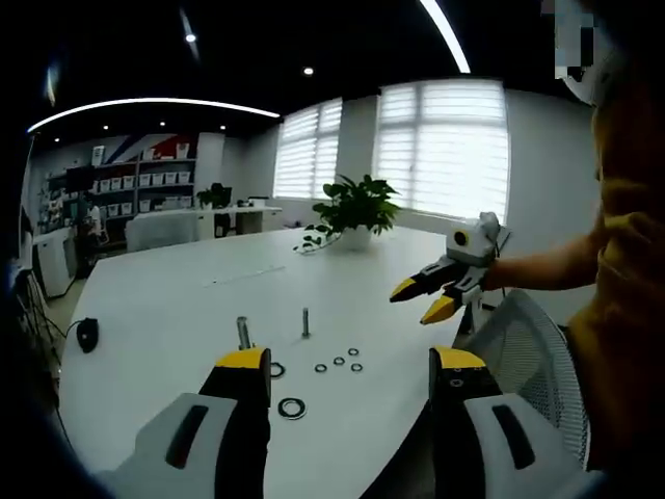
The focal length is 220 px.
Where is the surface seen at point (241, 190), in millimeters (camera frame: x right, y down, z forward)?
(-2324, -1478, 4512)

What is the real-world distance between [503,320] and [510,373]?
99 millimetres

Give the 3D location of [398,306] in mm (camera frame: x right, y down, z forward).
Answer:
(142, 130, 542)

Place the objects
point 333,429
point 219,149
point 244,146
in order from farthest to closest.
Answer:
point 244,146 > point 219,149 > point 333,429

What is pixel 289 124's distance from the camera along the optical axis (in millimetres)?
3421

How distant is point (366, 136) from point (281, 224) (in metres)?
1.741

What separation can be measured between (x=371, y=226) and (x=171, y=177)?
4.110 meters

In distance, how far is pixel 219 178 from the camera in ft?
13.060

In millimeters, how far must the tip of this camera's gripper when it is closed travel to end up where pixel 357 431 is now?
176

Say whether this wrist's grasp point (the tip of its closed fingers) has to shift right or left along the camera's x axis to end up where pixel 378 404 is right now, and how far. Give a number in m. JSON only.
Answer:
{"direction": "right", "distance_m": 0.045}

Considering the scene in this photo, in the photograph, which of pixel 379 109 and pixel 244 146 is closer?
pixel 379 109

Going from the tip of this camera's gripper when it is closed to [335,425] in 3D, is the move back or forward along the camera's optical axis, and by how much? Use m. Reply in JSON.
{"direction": "forward", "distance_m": 0.093}

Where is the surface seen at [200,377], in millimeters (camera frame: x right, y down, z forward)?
(-210, 180, 236)

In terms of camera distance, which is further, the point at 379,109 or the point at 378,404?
the point at 379,109

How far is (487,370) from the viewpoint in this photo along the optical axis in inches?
2.92

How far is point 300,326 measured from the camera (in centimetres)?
41.6

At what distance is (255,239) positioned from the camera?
3.720ft

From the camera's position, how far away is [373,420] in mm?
219

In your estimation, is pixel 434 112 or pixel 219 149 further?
pixel 219 149

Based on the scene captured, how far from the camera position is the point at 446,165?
1.979 m

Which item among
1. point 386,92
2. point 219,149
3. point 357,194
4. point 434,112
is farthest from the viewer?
point 219,149

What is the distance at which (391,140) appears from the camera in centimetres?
232.3

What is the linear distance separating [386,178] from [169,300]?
2458 mm

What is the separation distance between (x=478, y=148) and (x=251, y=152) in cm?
434.5

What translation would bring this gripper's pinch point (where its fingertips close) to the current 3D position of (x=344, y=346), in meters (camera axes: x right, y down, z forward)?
(-0.001, 0.105, 0.255)

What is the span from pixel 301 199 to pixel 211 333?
3215 mm

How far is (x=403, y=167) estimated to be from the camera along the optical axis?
2285mm
